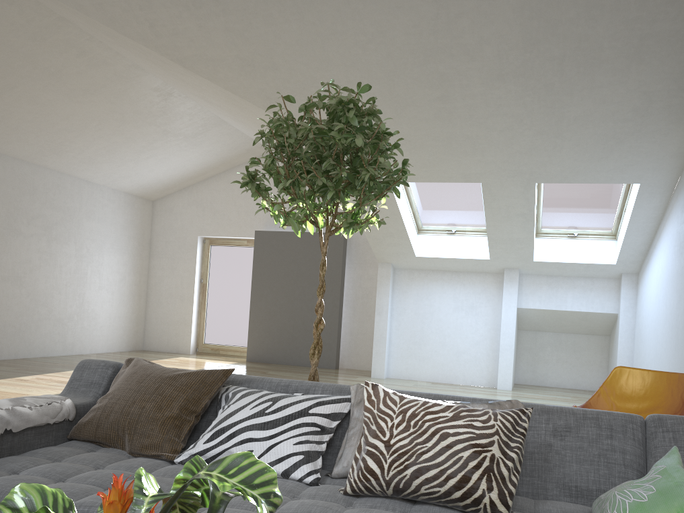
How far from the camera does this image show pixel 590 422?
1.96 metres

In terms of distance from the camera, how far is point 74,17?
6.01 meters

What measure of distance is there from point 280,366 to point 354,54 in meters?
5.67

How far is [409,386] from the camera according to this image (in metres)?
7.97

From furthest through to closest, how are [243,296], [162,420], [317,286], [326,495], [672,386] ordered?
[243,296], [317,286], [672,386], [162,420], [326,495]

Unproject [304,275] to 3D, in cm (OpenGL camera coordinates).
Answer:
(-62, -32, -1003)

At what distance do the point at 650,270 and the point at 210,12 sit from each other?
5567 mm

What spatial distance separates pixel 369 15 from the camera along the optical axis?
4.91 meters

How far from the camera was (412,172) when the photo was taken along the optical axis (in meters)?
6.69

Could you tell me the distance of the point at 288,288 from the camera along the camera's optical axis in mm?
10101

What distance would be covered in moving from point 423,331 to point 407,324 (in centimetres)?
27

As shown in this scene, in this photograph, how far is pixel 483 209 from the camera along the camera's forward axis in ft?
25.6

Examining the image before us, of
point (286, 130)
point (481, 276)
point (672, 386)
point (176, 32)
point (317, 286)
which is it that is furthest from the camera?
point (317, 286)

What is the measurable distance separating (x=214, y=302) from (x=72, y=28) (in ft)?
18.4

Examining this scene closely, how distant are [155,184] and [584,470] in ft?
32.7

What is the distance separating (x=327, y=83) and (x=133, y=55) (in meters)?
4.87

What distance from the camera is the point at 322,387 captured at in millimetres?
2298

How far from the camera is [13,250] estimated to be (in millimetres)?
8608

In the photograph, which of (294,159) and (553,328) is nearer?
(294,159)

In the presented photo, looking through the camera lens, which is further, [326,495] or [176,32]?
[176,32]

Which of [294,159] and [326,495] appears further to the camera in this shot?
[294,159]

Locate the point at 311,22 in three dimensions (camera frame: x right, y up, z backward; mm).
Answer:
(-245, 1909, -5102)

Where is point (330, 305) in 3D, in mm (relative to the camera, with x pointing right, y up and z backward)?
(-186, -811, -9824)
